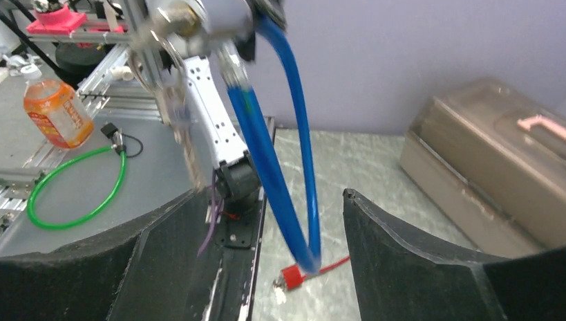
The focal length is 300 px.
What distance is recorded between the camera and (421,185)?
68.0 centimetres

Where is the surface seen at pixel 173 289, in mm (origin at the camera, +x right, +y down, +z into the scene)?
(-39, 46, 106)

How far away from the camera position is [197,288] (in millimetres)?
526

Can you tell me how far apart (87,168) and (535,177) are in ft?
2.918

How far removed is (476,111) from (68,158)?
90.7cm

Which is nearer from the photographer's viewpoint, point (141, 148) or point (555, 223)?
point (555, 223)

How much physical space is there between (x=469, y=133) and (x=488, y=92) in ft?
0.426

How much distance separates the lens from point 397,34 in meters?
0.642

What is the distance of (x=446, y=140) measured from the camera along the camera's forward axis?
58.7cm

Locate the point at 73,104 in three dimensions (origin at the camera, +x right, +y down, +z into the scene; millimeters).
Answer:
(-495, -133, 703)

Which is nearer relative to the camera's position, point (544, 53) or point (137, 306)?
point (137, 306)

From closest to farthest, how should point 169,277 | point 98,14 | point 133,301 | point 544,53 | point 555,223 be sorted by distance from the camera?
point 133,301
point 169,277
point 555,223
point 544,53
point 98,14

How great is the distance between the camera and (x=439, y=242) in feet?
0.270

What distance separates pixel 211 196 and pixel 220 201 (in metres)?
0.021

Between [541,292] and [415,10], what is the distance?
0.696 meters

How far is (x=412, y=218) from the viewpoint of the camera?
63.7 cm

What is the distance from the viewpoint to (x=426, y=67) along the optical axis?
0.693 m

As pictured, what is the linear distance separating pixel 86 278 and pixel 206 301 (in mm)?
511

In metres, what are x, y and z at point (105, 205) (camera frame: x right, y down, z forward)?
(-0.378, 0.095, 0.636)

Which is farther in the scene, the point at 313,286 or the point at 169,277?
the point at 313,286

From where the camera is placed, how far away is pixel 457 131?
1.824 feet

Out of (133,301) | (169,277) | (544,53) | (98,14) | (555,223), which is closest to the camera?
(133,301)

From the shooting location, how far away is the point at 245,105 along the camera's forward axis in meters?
0.125
